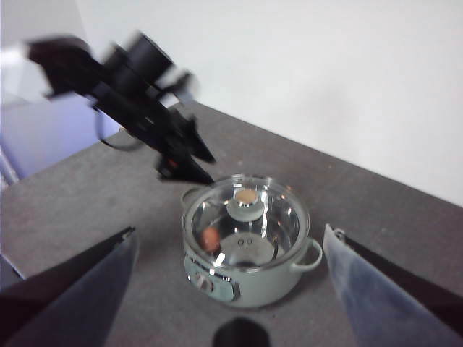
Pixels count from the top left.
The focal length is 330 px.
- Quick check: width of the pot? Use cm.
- 24.6 centimetres
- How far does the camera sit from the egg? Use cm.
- 65.3 centimetres
